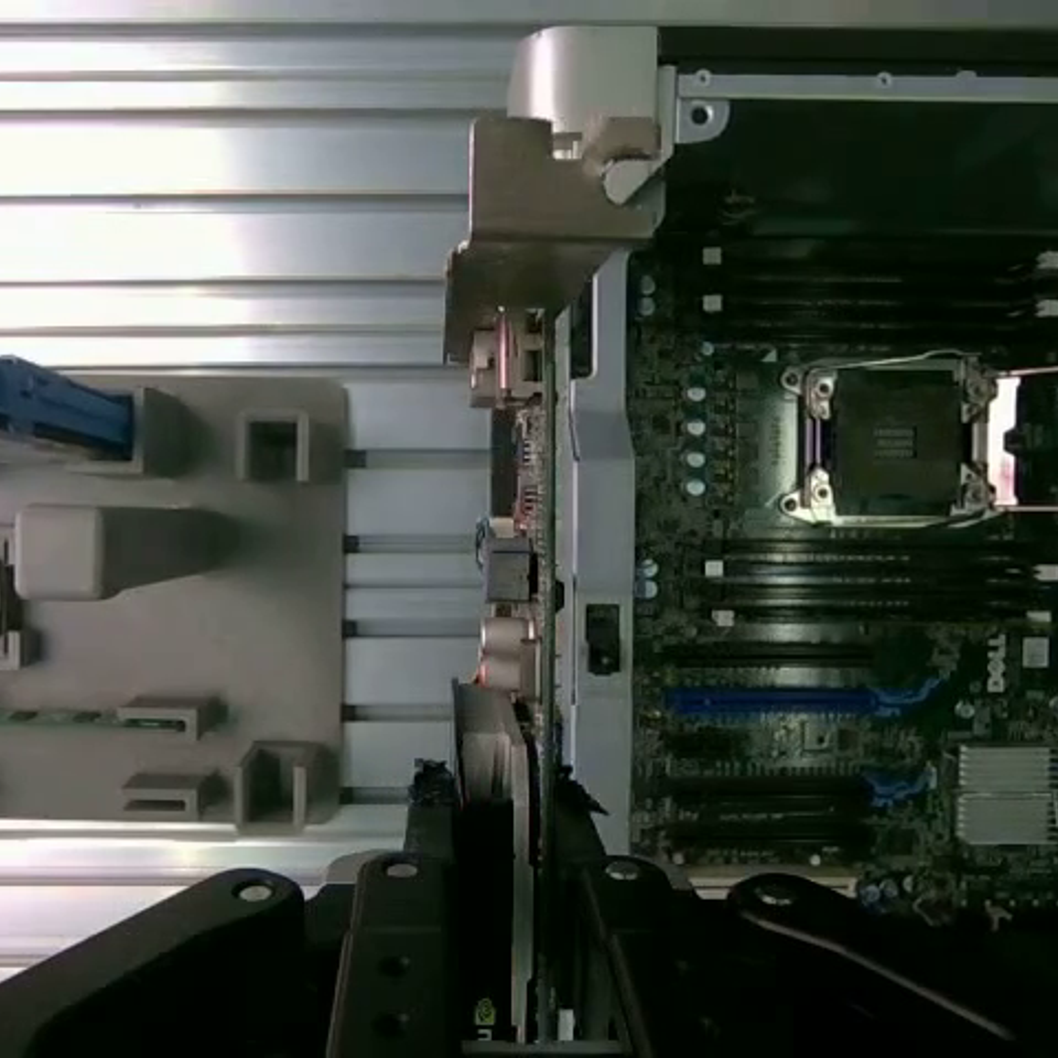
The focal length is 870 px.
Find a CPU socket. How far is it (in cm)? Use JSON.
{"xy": [891, 428], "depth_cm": 38.5}
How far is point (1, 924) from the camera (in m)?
0.411
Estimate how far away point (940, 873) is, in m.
0.392
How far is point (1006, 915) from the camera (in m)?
0.389
